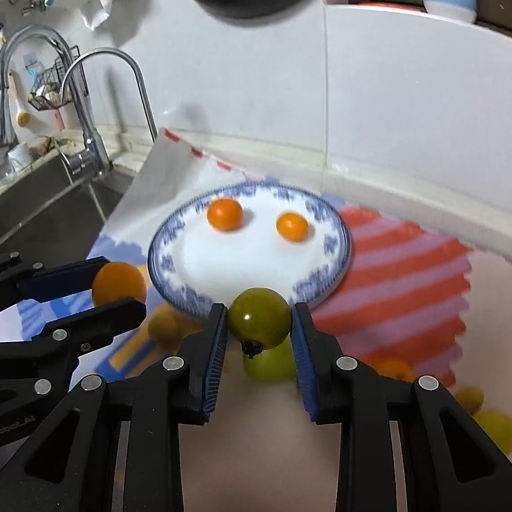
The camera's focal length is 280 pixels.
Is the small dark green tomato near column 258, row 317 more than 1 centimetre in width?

yes

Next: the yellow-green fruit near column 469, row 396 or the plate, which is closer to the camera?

the yellow-green fruit

